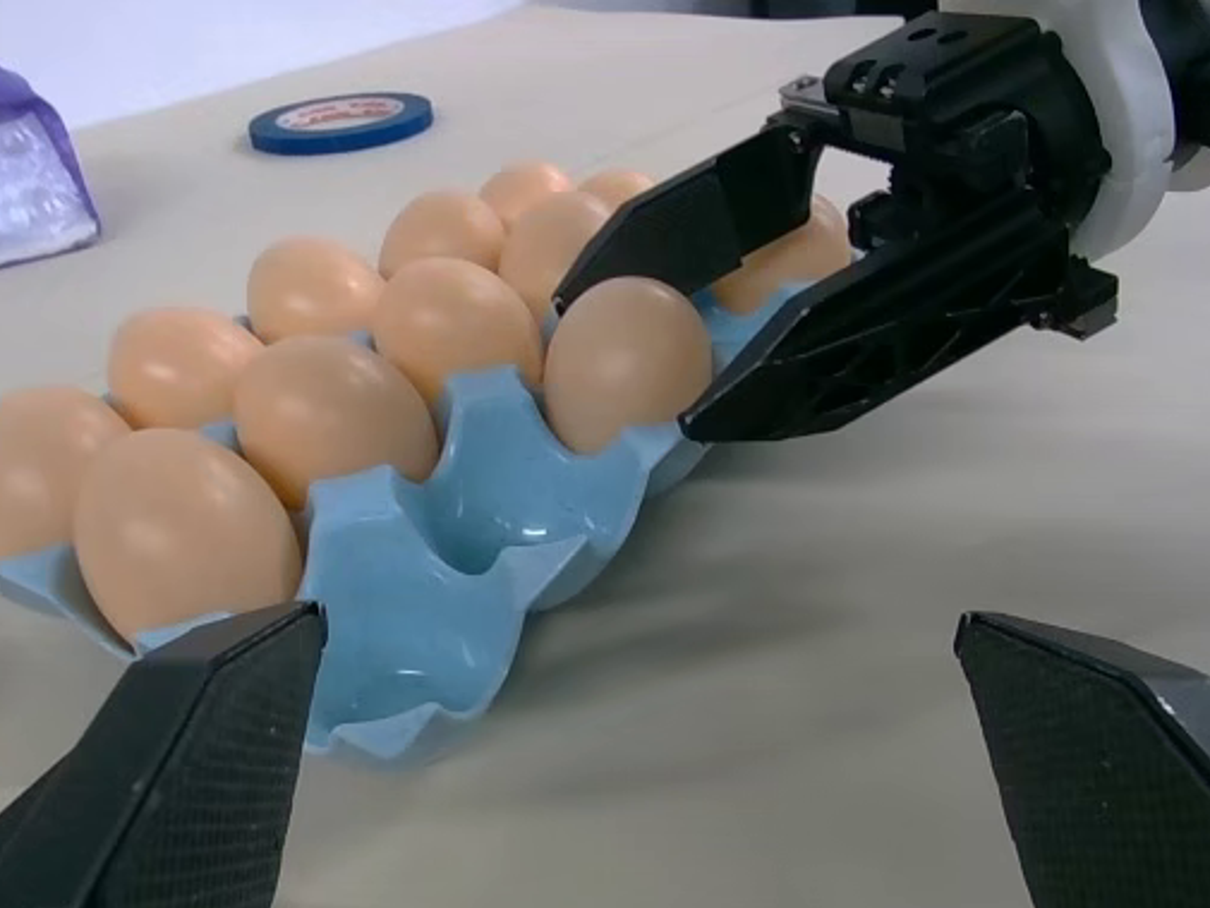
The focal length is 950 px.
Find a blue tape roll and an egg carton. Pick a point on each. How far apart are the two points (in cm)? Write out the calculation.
Blue tape roll: pixel (336, 123), depth ~ 61.0 cm
Egg carton: pixel (396, 561), depth ~ 18.4 cm
Gap in the image plane ~ 31.6 cm
Depth gap = 61.0 - 18.4 = 42.6 cm
Straight-line distance = sqrt(gap in the image plane**2 + depth gap**2) = sqrt(31.6**2 + 42.6**2) = 53.0 cm
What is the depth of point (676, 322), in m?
0.213
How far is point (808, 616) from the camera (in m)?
0.205
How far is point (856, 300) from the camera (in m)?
0.171
